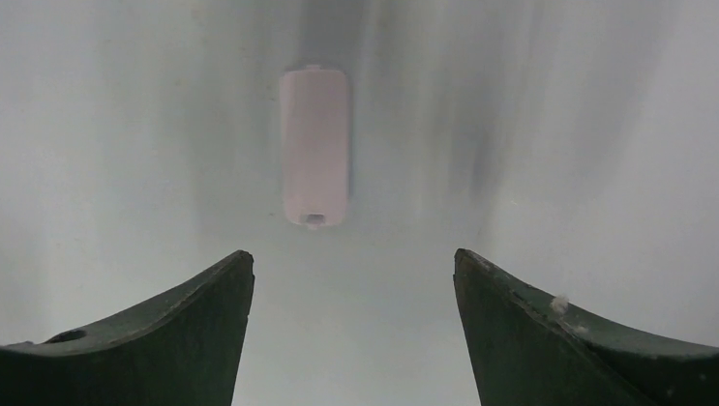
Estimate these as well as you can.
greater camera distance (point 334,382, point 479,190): Point 334,382
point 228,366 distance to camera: 119 mm
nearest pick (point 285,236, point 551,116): Point 551,116
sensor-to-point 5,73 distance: 186 mm
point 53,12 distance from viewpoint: 175 mm
